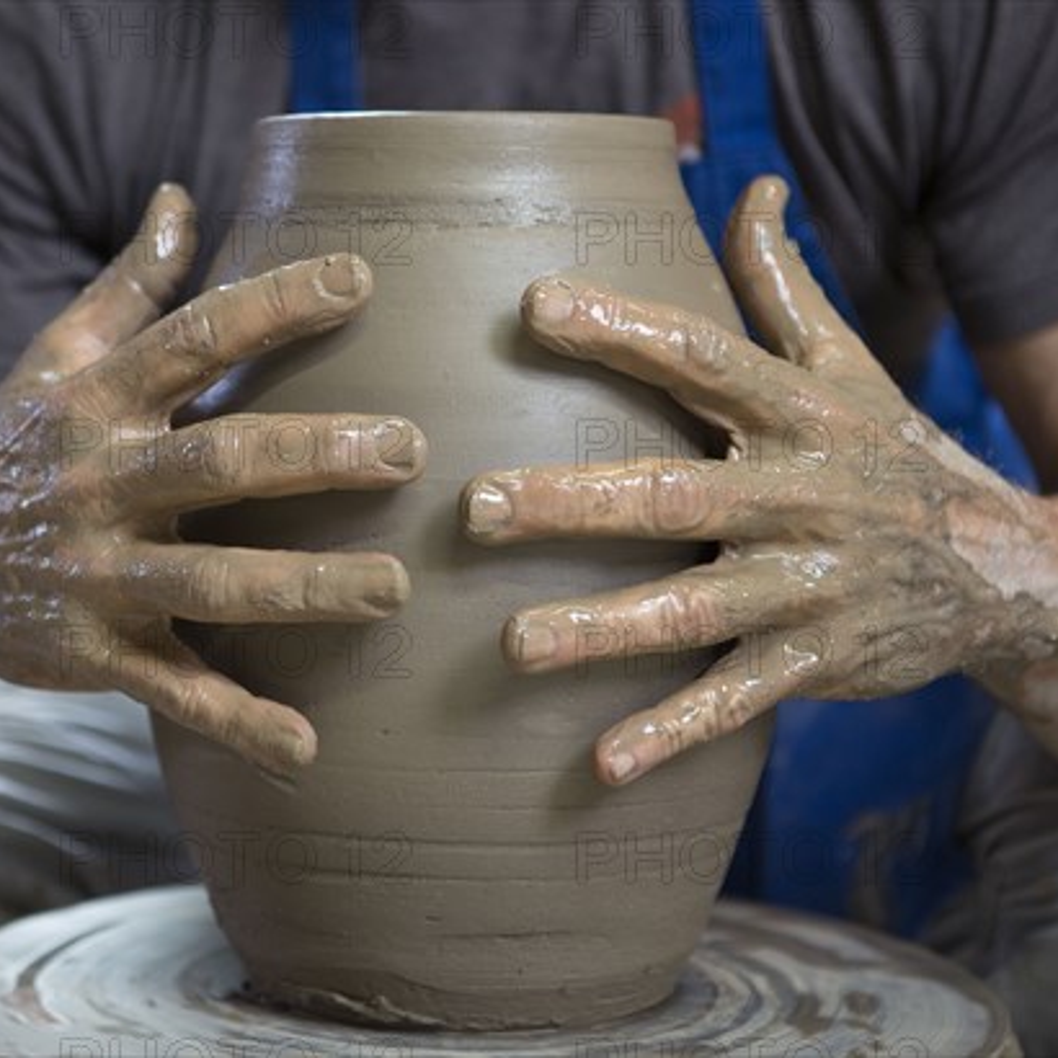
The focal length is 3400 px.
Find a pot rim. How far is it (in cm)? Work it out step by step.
Location: (491, 122)
Endpoints: (259, 122), (672, 127)
Apparent size = √((672 − 259)² + (127 − 122)²) = 413 px
Actual size ≈ 14.0 cm
Depth = focal length × actual size / apparent size = 3400 × 14.0 / 413 = 115.3 cm
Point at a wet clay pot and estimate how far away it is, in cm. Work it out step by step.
Location: (429, 695)
Endpoints: (452, 1020), (468, 114)
Apparent size = √((468 − 452)² + (1020 − 114)²) = 906 px
Actual size ≈ 30.1 cm
Depth = focal length × actual size / apparent size = 3400 × 30.1 / 906 = 113.0 cm
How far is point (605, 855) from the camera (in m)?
1.13
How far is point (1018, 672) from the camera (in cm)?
123.2
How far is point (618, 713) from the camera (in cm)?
111.6
